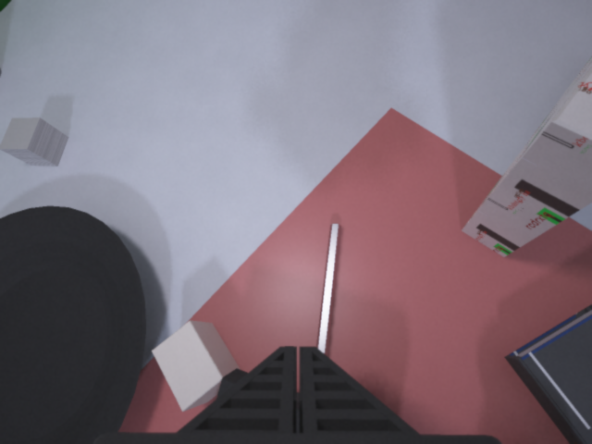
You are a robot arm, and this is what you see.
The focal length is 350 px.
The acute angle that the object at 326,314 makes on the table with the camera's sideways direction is 82 degrees.
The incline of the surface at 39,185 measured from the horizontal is 0 degrees.
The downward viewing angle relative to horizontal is 68 degrees.
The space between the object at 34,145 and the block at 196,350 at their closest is 187 millimeters.
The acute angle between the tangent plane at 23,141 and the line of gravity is 90 degrees.
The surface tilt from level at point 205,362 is 1 degree.
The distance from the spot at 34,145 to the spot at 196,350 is 208 millimeters.
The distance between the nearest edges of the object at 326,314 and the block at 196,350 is 43 millimeters.
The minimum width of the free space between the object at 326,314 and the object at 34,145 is 229 millimeters.
